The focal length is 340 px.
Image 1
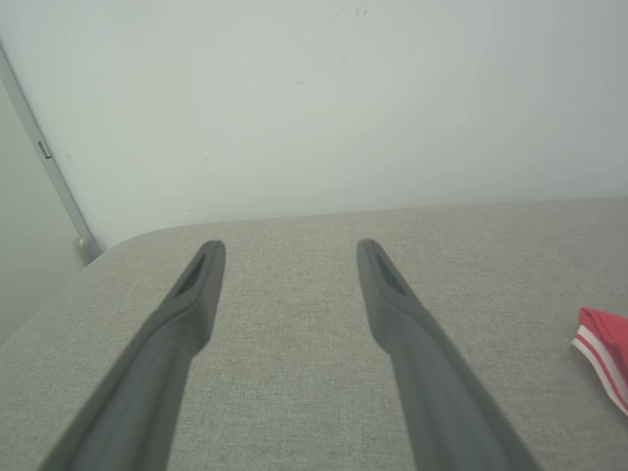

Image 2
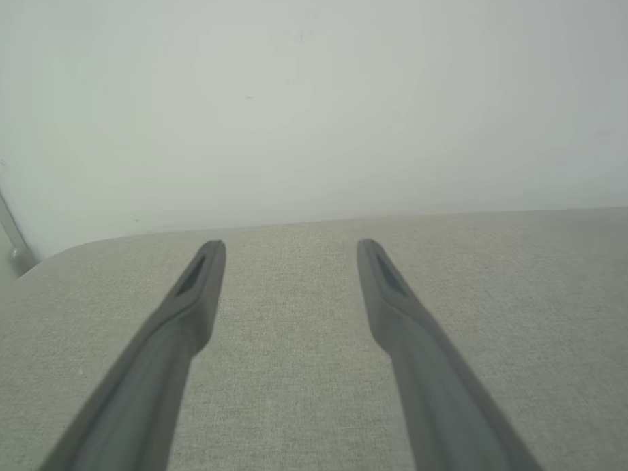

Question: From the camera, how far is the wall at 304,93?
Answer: Looks like 22.8 in.

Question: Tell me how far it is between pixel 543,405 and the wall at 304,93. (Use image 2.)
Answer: Around 21.2 in, point to point.

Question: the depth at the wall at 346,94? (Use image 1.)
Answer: Roughly 22.5 in.

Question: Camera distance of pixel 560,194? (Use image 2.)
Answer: 26.4 in, roughly.

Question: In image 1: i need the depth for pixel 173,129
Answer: About 25.2 in.

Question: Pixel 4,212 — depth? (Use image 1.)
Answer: 23.6 in.

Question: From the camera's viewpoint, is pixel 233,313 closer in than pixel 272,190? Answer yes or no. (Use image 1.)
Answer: Yes

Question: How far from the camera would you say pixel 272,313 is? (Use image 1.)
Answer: 11.7 in or so.

